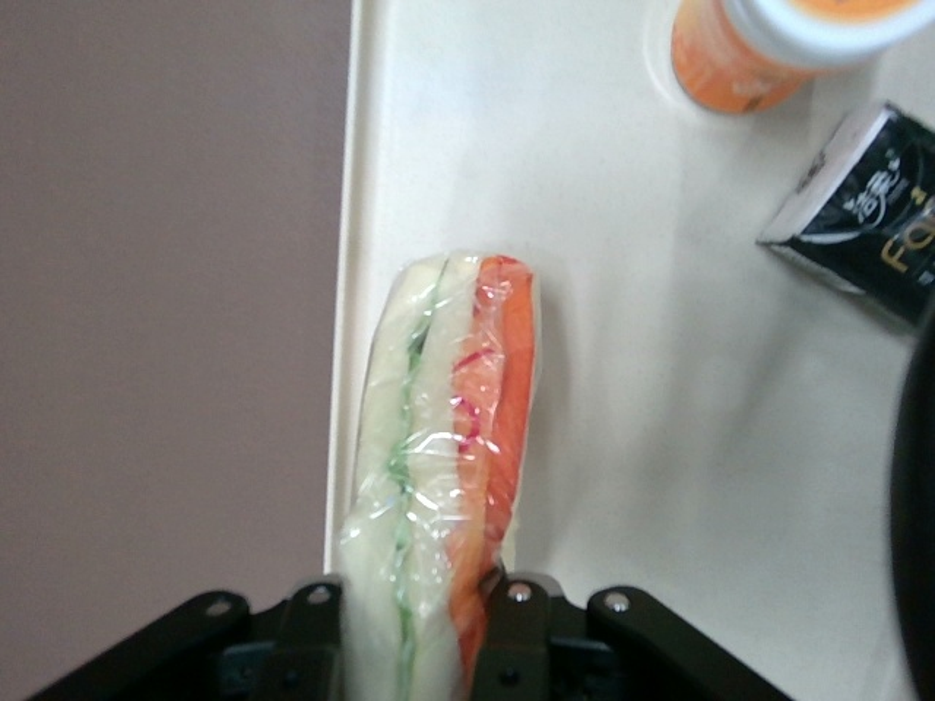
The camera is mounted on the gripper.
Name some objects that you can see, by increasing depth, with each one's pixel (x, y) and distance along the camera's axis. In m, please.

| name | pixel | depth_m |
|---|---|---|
| orange bottle | [729, 56] | 0.159 |
| black tissue packet | [861, 218] | 0.177 |

